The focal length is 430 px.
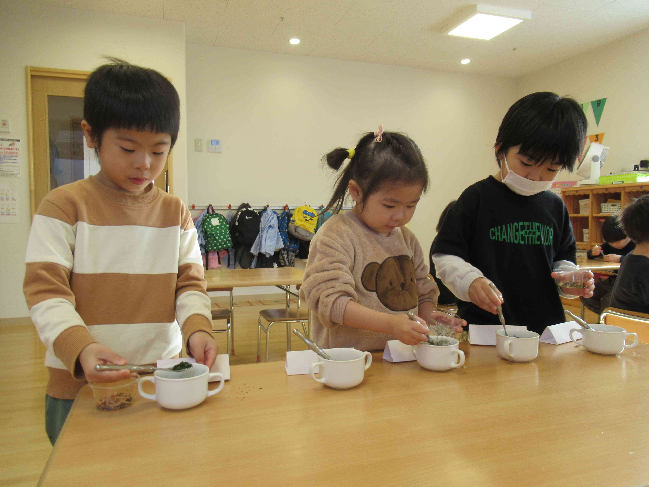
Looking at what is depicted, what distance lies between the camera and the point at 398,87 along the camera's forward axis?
5840 millimetres

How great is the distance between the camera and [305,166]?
17.7 ft

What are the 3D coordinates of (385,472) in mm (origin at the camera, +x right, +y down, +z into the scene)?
(73, 274, 515)

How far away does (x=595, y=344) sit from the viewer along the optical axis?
993 mm

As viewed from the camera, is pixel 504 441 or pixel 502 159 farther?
pixel 502 159

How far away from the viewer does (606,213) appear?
4723 millimetres

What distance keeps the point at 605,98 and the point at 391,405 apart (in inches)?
231

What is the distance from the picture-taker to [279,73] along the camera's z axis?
208 inches

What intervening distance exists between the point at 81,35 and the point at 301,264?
3172 millimetres

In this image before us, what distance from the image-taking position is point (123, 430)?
0.61m

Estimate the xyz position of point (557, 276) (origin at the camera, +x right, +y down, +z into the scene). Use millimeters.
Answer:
(627, 88, 1158)

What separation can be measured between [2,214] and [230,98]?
102 inches

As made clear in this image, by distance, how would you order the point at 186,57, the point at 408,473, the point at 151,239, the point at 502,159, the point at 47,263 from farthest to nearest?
the point at 186,57 → the point at 502,159 → the point at 151,239 → the point at 47,263 → the point at 408,473

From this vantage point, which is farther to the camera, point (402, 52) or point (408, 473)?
point (402, 52)

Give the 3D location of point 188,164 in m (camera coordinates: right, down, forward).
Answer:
(-1.56, -0.91, 4.95)

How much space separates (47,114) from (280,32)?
8.00ft

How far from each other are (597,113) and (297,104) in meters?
3.67

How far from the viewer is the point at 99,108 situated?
0.88m

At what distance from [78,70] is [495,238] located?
415 centimetres

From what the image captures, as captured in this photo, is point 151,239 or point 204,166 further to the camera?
point 204,166

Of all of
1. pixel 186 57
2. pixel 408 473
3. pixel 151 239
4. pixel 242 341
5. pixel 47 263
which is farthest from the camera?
pixel 186 57

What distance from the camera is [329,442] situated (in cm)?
58

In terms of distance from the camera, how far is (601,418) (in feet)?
2.18
